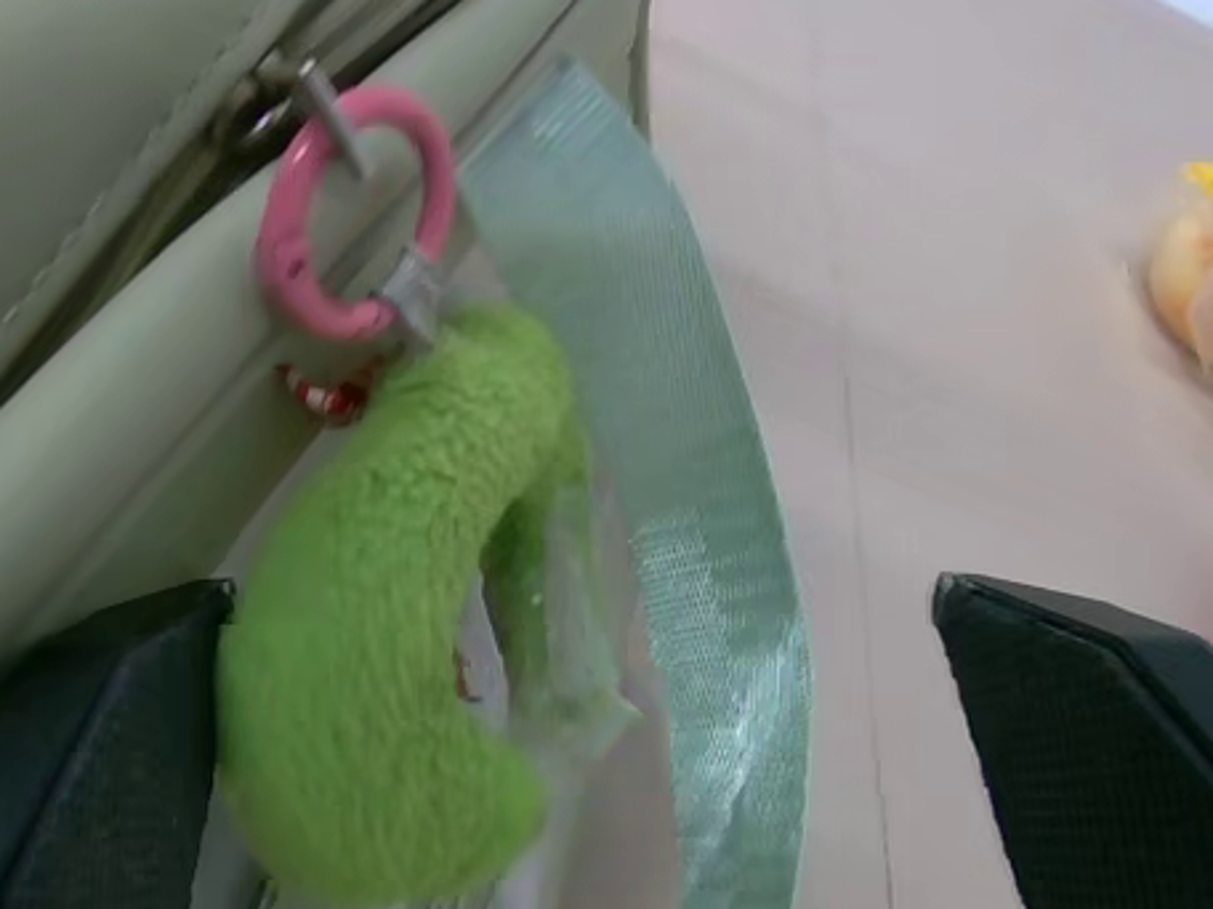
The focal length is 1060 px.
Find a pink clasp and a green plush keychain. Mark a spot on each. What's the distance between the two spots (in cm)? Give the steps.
Pink clasp: at (373, 104), depth ≈ 9.1 cm
Green plush keychain: at (373, 796), depth ≈ 8.8 cm
Offset in the image plane ≈ 5.9 cm
Depth offset = 9.1 - 8.8 = 0.3 cm
Distance = sqrt(offset in the image plane^2 + depth offset^2) = sqrt(5.9^2 + 0.3^2) = 5.9 cm
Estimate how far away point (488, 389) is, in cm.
9.9
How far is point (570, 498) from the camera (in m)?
0.113
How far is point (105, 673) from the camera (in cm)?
7.3
